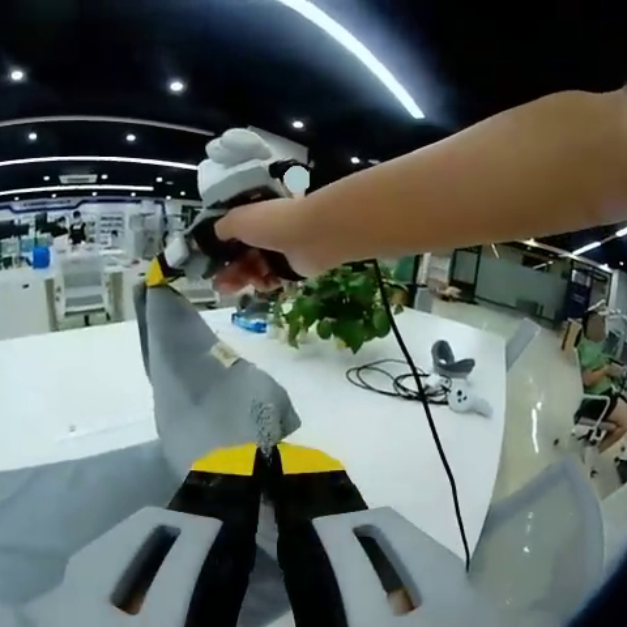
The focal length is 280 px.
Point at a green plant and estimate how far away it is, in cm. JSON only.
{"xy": [337, 301], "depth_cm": 77.6}
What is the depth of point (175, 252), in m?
0.250
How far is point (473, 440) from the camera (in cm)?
45.3
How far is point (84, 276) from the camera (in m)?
2.065
